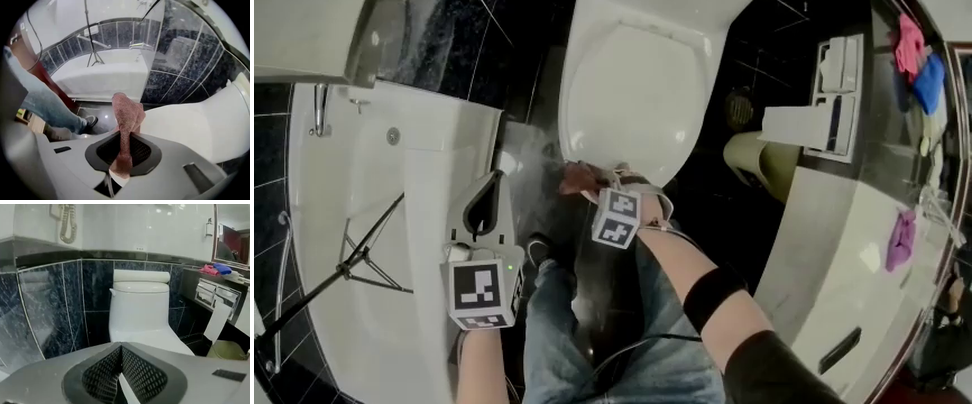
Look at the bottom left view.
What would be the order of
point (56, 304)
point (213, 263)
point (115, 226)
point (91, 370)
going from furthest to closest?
point (213, 263) → point (115, 226) → point (56, 304) → point (91, 370)

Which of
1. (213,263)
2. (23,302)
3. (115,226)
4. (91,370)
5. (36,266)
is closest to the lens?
(91,370)

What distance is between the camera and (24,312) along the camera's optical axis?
16.3cm

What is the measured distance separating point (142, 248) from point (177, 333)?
0.968 m

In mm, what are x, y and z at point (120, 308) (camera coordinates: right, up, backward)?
(-25, -26, -637)

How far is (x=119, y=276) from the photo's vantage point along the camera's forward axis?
0.661 meters

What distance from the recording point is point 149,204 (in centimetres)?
52.7

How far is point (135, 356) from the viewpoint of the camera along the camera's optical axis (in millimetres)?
89

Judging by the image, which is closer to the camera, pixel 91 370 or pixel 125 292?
pixel 91 370

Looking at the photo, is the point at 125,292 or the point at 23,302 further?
the point at 125,292

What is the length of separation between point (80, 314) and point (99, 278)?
0.924 feet

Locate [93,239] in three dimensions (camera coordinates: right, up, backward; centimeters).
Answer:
(-20.8, 41.8, -58.5)

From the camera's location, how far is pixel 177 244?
0.687m

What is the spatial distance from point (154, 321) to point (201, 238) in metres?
0.819

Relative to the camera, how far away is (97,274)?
696mm

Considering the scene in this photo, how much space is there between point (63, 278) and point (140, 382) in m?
0.416

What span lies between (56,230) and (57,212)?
5.7 centimetres

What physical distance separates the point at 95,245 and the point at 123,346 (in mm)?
687

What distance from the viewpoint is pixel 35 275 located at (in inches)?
7.46

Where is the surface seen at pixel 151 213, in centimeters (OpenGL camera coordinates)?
(19.3, 62.4, -55.8)

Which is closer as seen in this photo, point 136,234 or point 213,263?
point 136,234

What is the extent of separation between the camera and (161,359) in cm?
7.5

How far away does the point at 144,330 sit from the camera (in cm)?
69.6
